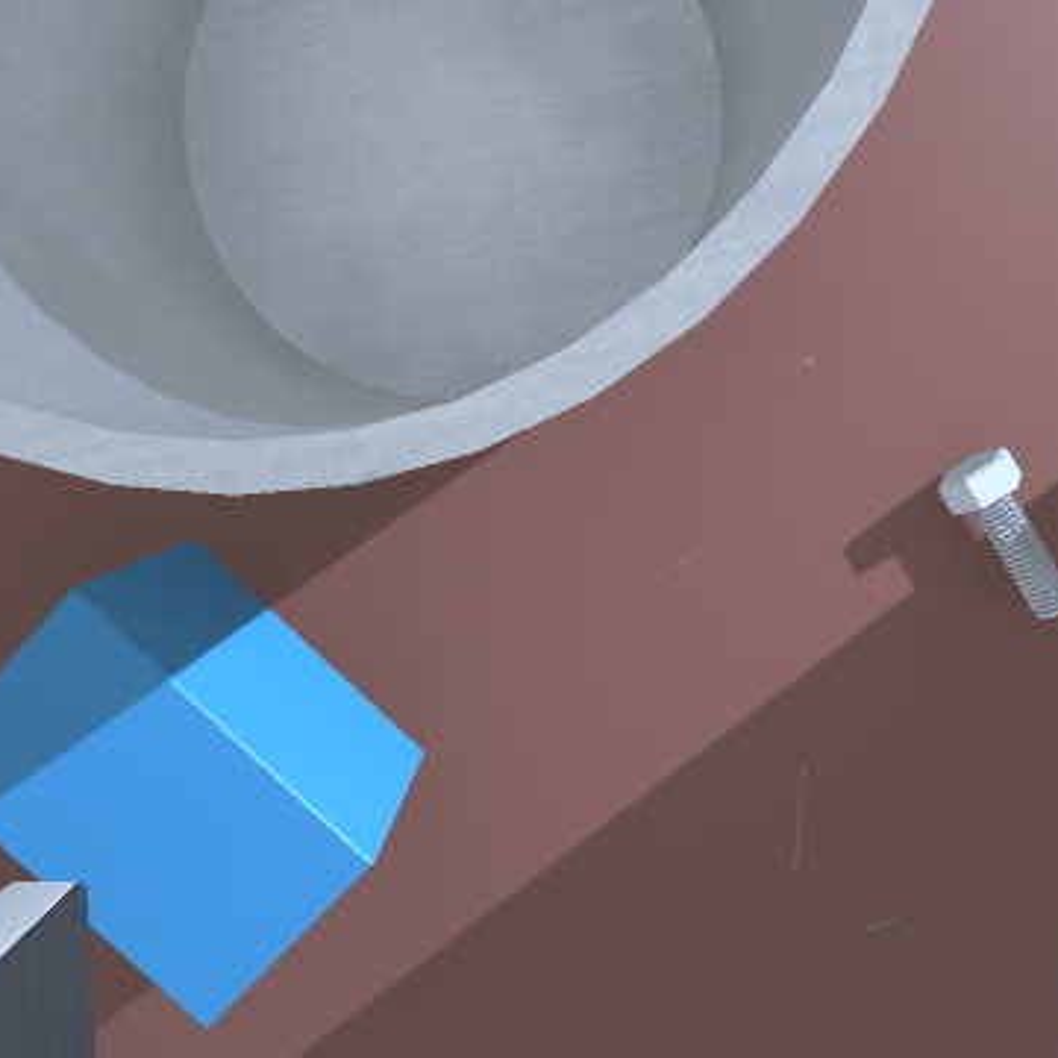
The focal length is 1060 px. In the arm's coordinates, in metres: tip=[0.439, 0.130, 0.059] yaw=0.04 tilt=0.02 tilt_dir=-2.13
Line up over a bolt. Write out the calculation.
Bolt: at (1006, 527)
Spot straight below the gripper: (586, 752)
Offset right in the image ≈ 0.058 m
Offset up in the image ≈ 0.037 m
Image right, in the arm's axes = (cos(yaw), sin(yaw)) = (cos(0.04), sin(0.04)) = (0.999, 0.040)
Image up, in the arm's axes = (-sin(yaw), cos(yaw)) = (-0.040, 0.999)
Move = offset right × image right + offset up × image up = 0.058 × (0.999, 0.040) + 0.037 × (-0.040, 0.999) = (0.056, 0.039) m
Target = tip + move = (0.439, 0.130) + (0.056, 0.039) = (0.495, 0.169) m
Length of the move = √(0.056² + 0.039²) = 0.068 m
Lined up already (within 0.02 m)? 0.068 ≥ 0.02, so no
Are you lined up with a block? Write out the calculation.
Block: at (180, 771)
Spot straight below the gripper: (586, 752)
Offset right in the image ≈ -0.049 m
Offset up in the image ≈ 0.011 m
Image right, in the arm's axes = (cos(yaw), sin(yaw)) = (cos(0.04), sin(0.04)) = (0.999, 0.040)
Image up, in the arm's axes = (-sin(yaw), cos(yaw)) = (-0.040, 0.999)
Move = offset right × image right + offset up × image up = -0.049 × (0.999, 0.040) + 0.011 × (-0.040, 0.999) = (-0.049, 0.009) m
Target = tip + move = (0.439, 0.130) + (-0.049, 0.009) = (0.390, 0.139) m
Length of the move = √((-0.049)² + 0.009²) = 0.050 m
Lined up (within 0.02 m)? 0.050 ≥ 0.02, so no
